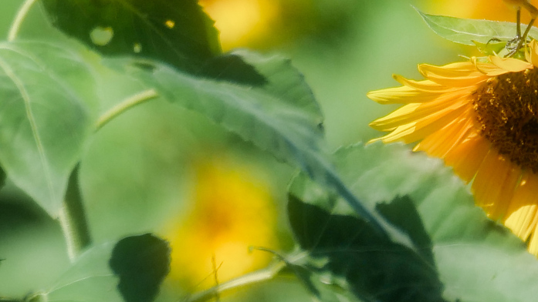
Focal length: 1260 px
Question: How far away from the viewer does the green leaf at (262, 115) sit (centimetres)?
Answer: approx. 61.2 cm

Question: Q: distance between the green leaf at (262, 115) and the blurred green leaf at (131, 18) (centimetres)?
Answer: approx. 14.1 cm

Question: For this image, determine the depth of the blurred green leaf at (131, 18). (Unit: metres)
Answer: approx. 0.716 m

